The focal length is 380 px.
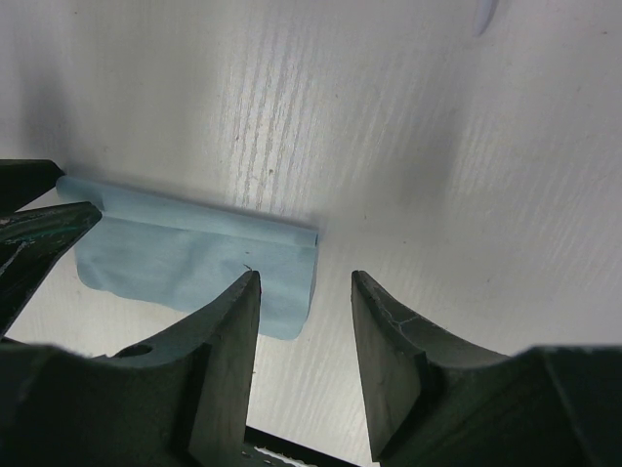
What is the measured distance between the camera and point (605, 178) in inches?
5.52

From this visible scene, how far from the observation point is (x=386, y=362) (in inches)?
3.25

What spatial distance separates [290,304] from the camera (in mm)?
192

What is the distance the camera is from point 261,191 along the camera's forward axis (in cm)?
17.4

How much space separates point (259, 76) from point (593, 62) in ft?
0.40

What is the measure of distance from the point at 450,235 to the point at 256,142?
9.3 centimetres

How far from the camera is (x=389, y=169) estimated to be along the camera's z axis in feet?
0.52

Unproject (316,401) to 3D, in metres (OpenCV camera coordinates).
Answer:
(0.003, 0.094, 0.213)

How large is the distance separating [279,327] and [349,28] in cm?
14.2

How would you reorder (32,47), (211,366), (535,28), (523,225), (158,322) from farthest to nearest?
(158,322)
(32,47)
(523,225)
(535,28)
(211,366)

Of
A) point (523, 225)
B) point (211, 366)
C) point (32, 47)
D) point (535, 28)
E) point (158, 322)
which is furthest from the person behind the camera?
point (158, 322)

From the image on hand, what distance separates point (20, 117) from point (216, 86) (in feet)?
0.36

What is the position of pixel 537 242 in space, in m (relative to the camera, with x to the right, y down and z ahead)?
(0.092, 0.004, 0.154)

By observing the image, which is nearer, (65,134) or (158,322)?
(65,134)

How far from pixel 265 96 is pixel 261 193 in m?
0.04

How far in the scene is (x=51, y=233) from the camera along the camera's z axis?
0.552 feet

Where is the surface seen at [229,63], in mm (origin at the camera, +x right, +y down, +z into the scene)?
(-33, -70, 157)

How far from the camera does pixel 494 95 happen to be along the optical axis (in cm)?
13.9

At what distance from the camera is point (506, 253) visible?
0.16 meters

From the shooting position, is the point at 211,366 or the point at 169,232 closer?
the point at 211,366

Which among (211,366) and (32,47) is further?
(32,47)

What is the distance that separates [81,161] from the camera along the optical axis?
19.1cm

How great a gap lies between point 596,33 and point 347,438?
219 millimetres
